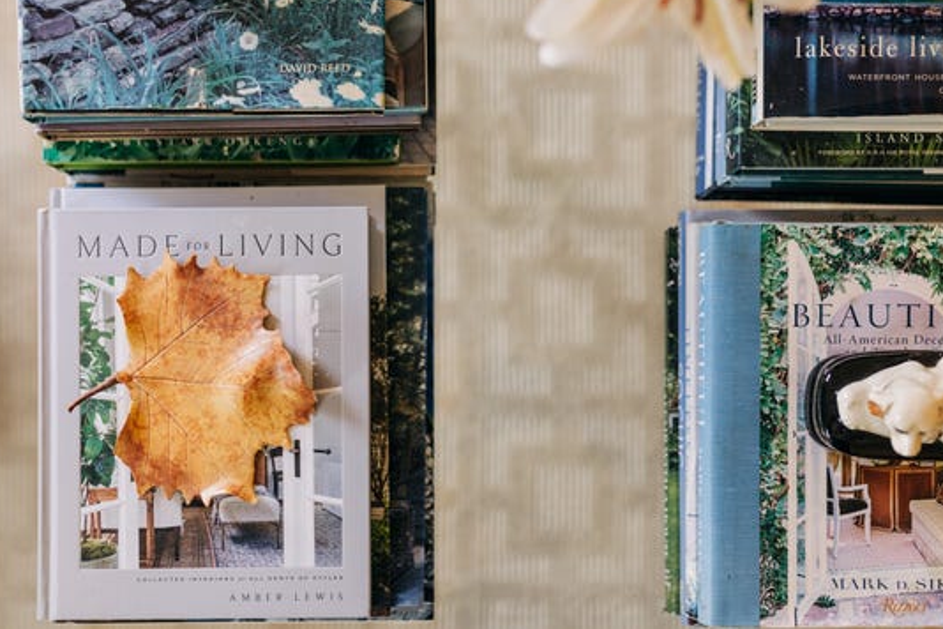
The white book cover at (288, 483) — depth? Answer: 92.8 cm
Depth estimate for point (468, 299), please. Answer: 96.9 cm
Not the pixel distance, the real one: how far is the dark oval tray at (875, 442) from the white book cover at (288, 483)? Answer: 37.8 cm
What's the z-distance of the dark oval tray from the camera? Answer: 86.5 cm
